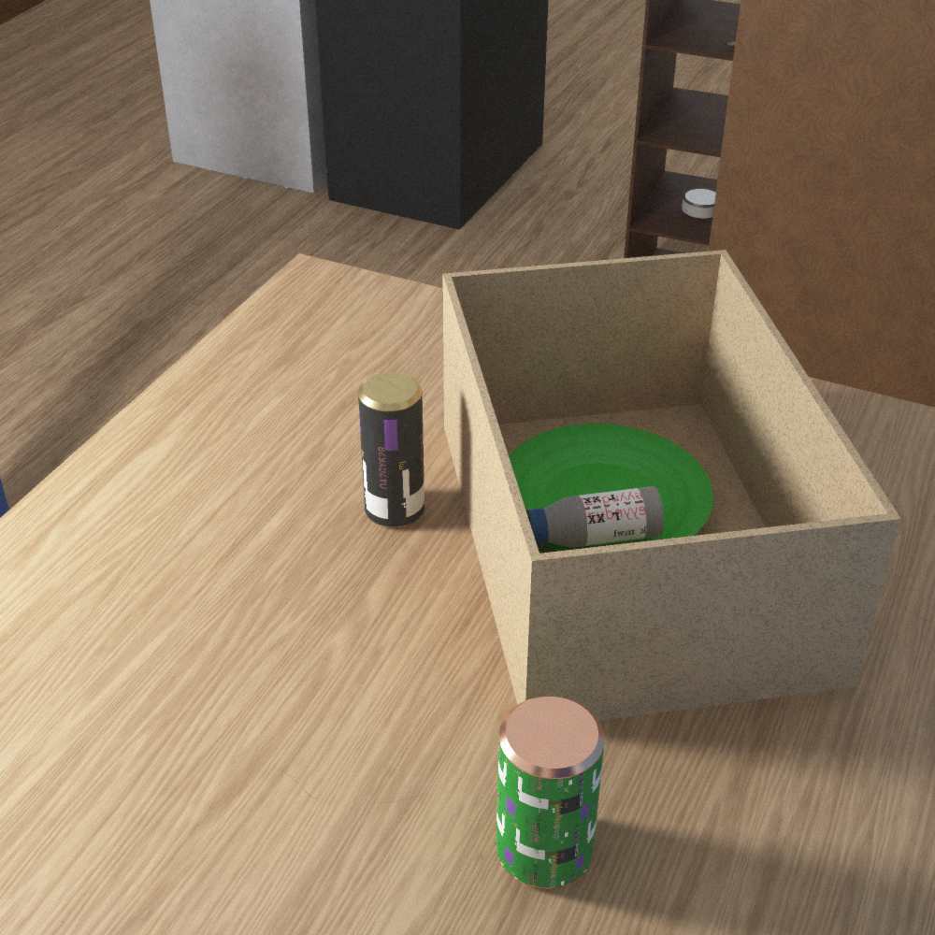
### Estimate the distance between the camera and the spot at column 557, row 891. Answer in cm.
88.7 cm

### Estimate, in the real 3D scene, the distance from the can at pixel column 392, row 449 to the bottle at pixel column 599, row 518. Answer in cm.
18.1 cm

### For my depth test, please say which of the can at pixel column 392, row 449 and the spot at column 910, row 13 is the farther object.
the spot at column 910, row 13

